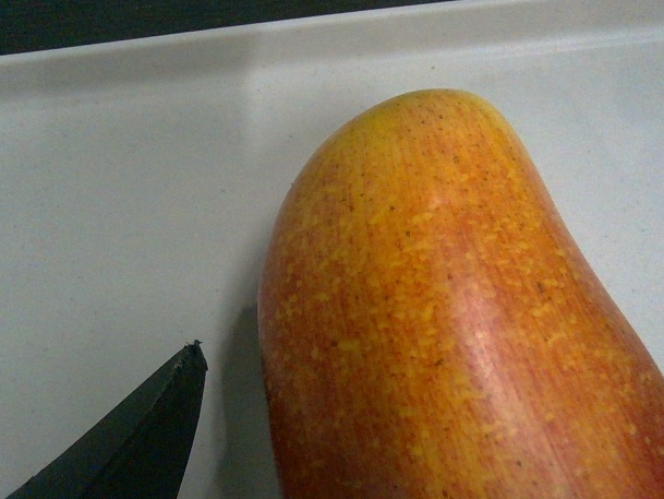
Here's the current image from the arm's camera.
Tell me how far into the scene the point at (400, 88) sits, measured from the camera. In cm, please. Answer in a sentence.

The camera sees the point at (400, 88) at a depth of 12.4 cm.

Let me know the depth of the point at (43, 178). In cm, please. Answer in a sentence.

The camera is separated from the point at (43, 178) by 12.8 cm.

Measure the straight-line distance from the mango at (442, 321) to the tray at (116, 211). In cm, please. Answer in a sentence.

The mango at (442, 321) and the tray at (116, 211) are 10.2 cm apart.

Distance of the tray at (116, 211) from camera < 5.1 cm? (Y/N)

N.

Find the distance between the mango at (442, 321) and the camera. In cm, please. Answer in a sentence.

Measured from the camera, the mango at (442, 321) is 5.7 cm away.

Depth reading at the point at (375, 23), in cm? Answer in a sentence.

The depth of the point at (375, 23) is 12.5 cm.

